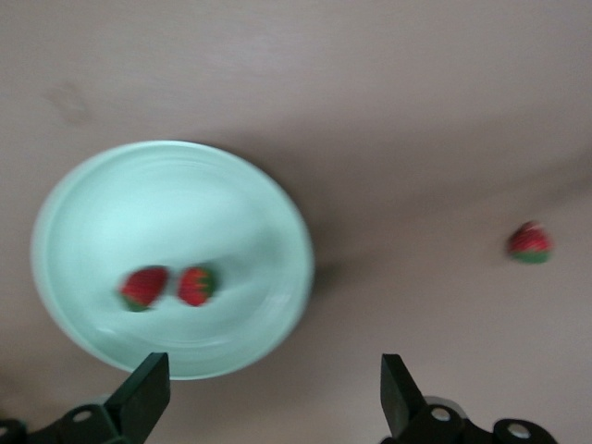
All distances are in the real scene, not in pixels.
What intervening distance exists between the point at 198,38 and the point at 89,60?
0.246 feet

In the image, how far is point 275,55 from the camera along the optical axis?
0.254 metres

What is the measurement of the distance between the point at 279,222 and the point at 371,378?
7.61 inches

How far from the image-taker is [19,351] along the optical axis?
30.2 centimetres

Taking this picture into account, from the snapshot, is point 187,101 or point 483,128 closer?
point 187,101

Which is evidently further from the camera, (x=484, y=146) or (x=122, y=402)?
(x=484, y=146)

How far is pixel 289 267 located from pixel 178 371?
13.0 cm

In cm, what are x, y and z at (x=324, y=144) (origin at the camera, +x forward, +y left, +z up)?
(27.8, -2.0, 6.3)

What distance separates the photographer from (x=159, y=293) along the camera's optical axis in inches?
11.07

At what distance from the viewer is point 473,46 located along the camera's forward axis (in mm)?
268

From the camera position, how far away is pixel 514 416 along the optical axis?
39.7cm

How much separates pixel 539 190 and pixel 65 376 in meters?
0.449

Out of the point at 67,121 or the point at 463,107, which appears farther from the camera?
the point at 463,107

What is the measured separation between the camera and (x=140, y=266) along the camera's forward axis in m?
0.286

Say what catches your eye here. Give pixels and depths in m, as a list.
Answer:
- plate (111, 194): 0.264 m

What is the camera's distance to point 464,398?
14.91 inches

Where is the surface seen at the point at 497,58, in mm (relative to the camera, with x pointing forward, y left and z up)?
(273, -152, 128)

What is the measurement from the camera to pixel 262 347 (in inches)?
11.83
